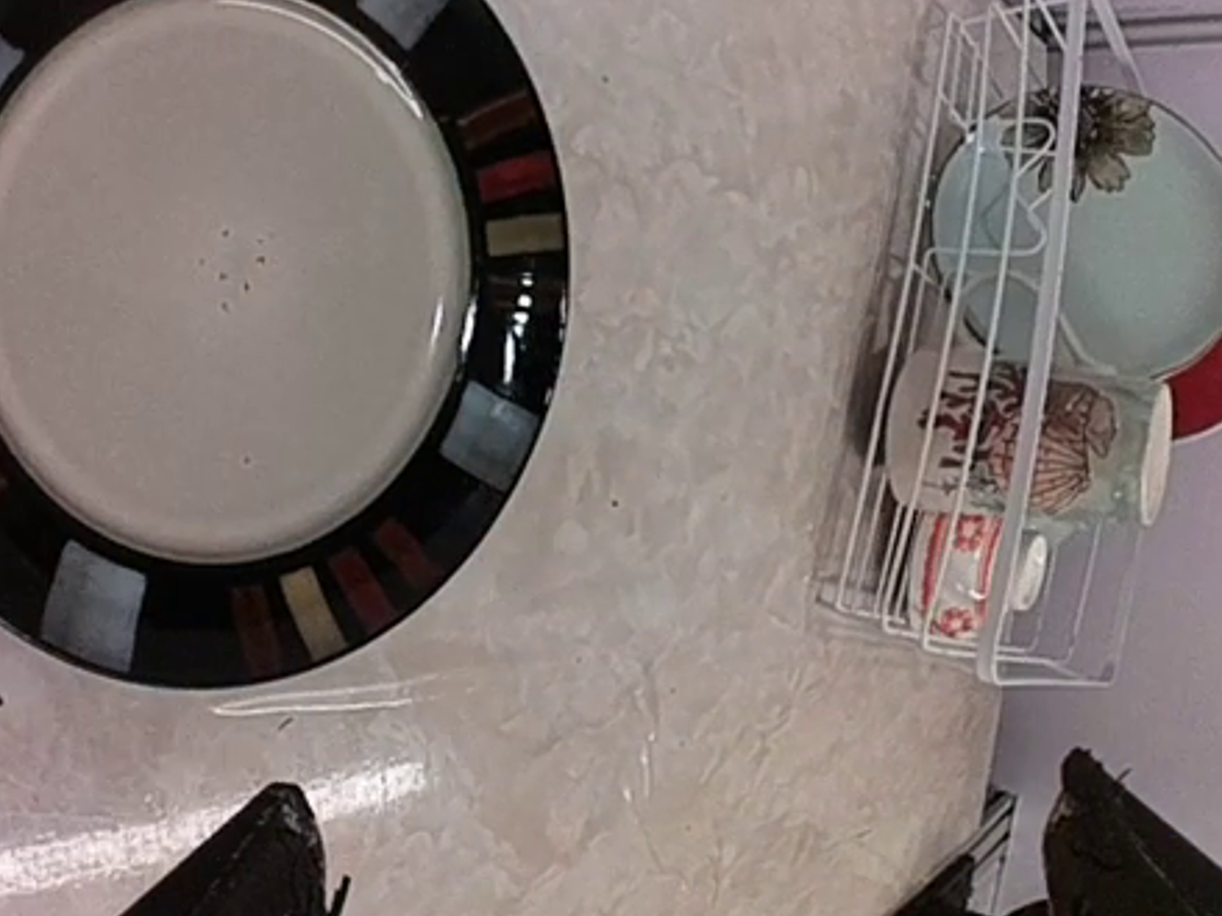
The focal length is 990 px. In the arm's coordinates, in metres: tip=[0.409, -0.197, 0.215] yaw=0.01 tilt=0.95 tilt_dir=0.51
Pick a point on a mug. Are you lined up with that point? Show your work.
Mug: pixel (1103, 427)
Going straight down, the gripper lands at: (91, 541)
Offset right in the image ≈ 0.404 m
Offset up in the image ≈ -0.011 m, ignoring height (the point only appears above the landing spot because of the viewpoint)
Image right, in the arm's axes = (cos(yaw), sin(yaw)) = (cos(0.01), sin(0.01)) = (1.000, 0.010)
Image up, in the arm's axes = (-sin(yaw), cos(yaw)) = (-0.010, 1.000)
Move = offset right × image right + offset up × image up = 0.404 × (1.000, 0.010) + (-0.011) × (-0.010, 1.000) = (0.404, -0.007) m
New position = tip + move = (0.409, -0.197) + (0.404, -0.007) = (0.813, -0.204) m
Distance to move = √(0.404² + (-0.007)²) = 0.404 m
Lined up (within 0.02 m)? 0.404 ≥ 0.02, so no
